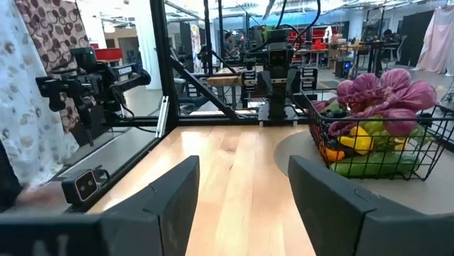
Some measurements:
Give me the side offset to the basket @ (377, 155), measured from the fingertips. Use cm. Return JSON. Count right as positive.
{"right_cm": 26.3}
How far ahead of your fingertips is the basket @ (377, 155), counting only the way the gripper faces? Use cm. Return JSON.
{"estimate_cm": 27.5}
